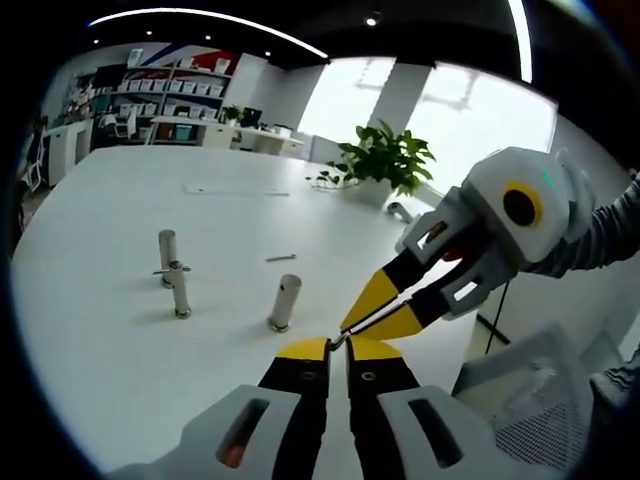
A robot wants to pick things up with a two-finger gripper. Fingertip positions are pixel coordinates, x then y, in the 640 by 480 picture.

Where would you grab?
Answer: [[265, 296], [304, 309]]

